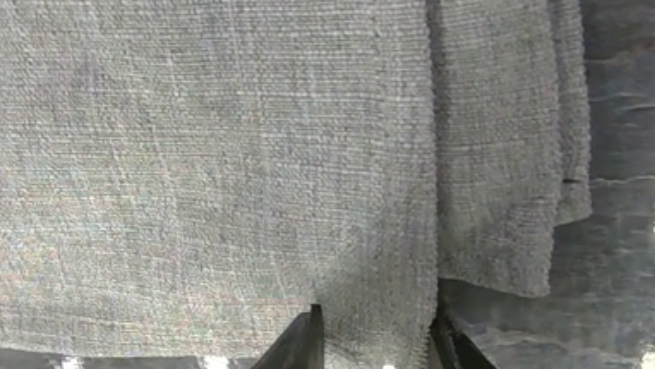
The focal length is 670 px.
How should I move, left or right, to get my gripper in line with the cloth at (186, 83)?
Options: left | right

left

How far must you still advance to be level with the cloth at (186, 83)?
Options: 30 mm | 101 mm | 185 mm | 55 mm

30 mm

